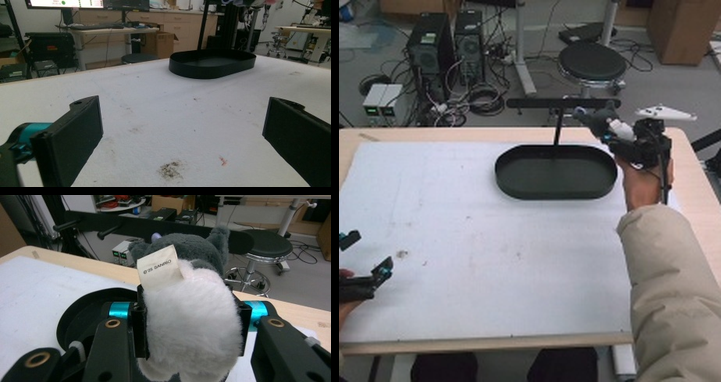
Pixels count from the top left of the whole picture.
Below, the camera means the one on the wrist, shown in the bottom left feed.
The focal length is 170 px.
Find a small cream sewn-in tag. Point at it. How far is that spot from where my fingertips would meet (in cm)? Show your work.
Where the fingertips would meet: pixel (178, 298), depth ≈ 11.2 cm
Small cream sewn-in tag: pixel (158, 267), depth ≈ 8.3 cm
Ahead = object depth − fingertip depth = 8.3 − 11.2 = -2.9 cm
Right of the fingertips ≈ -1.2 cm
Down from the fingertips ≈ -1.6 cm
Distance = √(ahead² + right² + down²) = √((-2.9)² + (-1.2)² + (-1.6)²) = 3.5 cm
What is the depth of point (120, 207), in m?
2.59
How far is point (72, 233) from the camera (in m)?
1.28
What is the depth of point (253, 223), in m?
1.61
